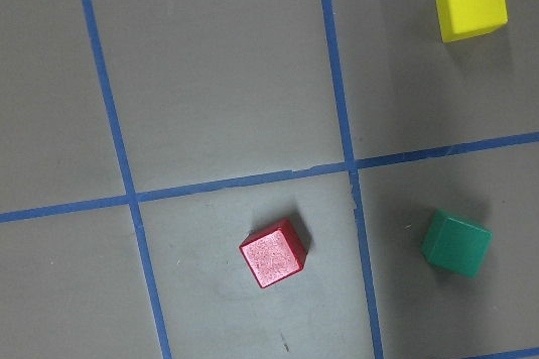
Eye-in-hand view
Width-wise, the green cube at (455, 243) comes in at 6 cm.
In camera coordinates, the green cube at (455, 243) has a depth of 46 cm.
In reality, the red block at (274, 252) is 6 cm wide.
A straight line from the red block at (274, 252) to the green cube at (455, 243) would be 18 cm long.
